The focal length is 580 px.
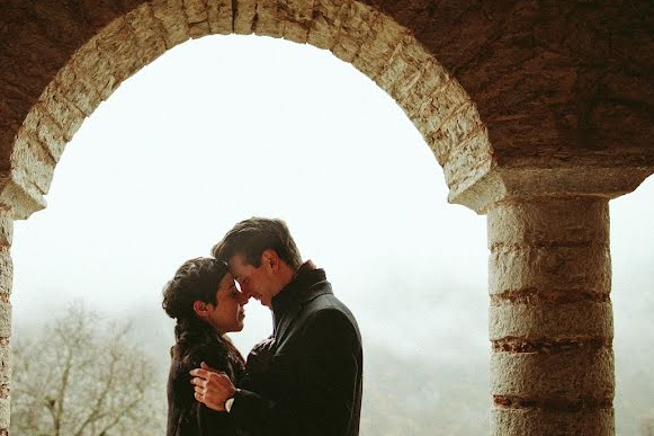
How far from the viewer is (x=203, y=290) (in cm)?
250

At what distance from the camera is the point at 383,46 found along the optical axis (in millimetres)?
3232

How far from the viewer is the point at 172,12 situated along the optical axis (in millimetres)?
3072

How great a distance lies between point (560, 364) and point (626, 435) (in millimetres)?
13075

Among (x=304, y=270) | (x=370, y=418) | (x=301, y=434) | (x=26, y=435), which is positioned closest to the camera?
(x=301, y=434)

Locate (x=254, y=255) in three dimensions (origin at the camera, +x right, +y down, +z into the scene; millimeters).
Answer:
(-337, 172, 2661)

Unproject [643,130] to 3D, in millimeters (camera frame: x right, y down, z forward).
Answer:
(1490, -415, 3002)

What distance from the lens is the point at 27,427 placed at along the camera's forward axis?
1250cm

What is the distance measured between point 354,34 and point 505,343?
1805mm

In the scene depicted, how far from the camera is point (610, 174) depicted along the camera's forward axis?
297 cm

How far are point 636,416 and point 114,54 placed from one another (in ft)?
48.1

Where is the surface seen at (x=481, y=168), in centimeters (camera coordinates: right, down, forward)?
(76, -25, 305)

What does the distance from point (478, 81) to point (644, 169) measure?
0.88 meters

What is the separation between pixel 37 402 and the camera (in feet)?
42.1

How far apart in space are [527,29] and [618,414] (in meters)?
14.0

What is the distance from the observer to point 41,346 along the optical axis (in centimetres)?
1374

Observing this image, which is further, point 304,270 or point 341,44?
point 341,44

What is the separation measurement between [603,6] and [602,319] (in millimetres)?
1508

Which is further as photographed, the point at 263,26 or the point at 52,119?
the point at 263,26

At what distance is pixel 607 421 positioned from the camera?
114 inches

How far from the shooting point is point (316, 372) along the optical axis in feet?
7.46

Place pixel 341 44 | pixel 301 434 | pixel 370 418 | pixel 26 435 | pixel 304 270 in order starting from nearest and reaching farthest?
pixel 301 434 → pixel 304 270 → pixel 341 44 → pixel 26 435 → pixel 370 418

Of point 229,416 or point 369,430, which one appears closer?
point 229,416
